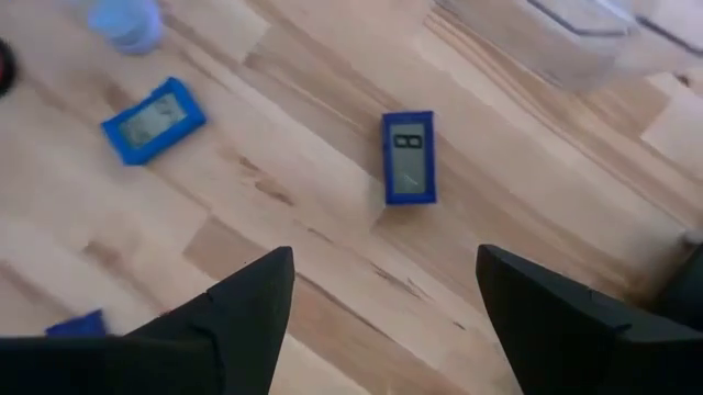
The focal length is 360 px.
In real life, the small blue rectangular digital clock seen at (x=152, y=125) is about 65 mm long.
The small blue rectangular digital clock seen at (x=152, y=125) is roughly 35 mm across.
